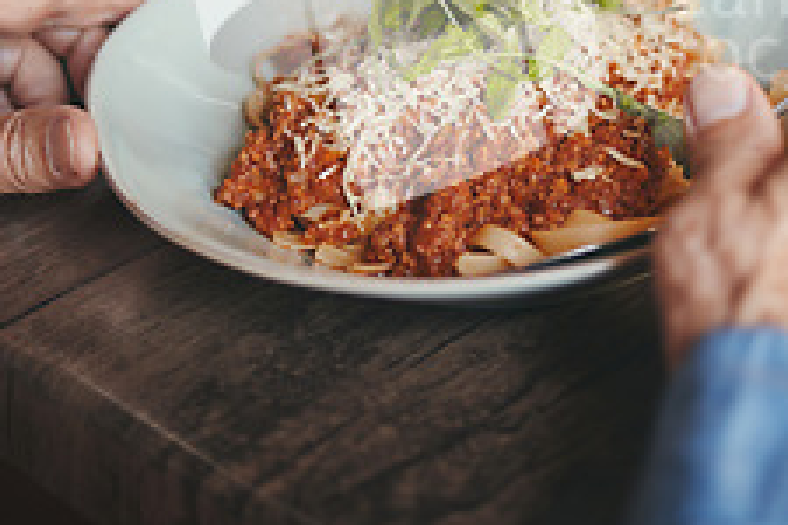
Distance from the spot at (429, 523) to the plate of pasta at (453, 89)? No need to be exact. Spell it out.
One hundred forty-one millimetres

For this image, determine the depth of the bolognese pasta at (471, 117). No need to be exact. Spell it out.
Six hundred seventy-four millimetres

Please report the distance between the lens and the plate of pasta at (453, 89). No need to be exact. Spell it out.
Six hundred seventy-seven millimetres

